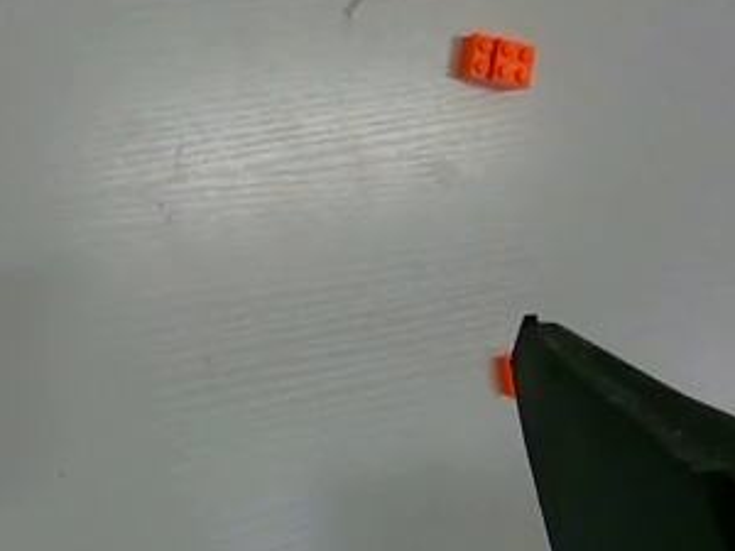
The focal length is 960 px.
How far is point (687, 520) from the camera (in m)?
0.09
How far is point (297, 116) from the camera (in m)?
0.34
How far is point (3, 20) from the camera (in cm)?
30.1
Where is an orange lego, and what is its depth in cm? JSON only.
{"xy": [496, 62], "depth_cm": 35.2}
